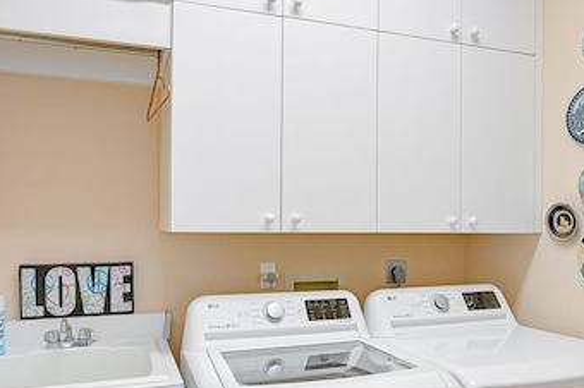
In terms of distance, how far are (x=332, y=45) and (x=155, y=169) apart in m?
0.83

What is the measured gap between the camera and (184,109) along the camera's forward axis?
1.58 meters

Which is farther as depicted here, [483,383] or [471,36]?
[471,36]

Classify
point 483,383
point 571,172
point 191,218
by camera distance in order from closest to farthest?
1. point 483,383
2. point 191,218
3. point 571,172

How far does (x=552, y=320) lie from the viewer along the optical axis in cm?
195

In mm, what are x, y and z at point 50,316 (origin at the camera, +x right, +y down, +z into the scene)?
(-893, 457, 1776)

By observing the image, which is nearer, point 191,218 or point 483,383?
point 483,383

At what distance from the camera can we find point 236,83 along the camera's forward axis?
164cm

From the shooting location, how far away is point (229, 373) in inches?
53.7

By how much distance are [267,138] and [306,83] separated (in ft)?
0.80

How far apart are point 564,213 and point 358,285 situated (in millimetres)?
884

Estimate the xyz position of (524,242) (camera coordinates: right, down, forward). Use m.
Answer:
(1.00, 0.21, 2.11)

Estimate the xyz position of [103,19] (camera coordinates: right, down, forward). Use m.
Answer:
(-0.58, -0.53, 1.54)

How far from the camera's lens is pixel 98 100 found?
6.30 feet

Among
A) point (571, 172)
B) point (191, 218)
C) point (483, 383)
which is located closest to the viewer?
point (483, 383)

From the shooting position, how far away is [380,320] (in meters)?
1.86

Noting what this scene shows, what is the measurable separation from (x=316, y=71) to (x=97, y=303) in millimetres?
1182

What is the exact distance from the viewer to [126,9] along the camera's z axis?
1.56 meters

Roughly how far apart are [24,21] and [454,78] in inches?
58.3

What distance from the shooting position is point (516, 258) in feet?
7.06

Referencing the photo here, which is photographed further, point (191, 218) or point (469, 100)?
point (469, 100)

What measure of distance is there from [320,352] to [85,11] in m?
1.32

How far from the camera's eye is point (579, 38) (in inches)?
75.8
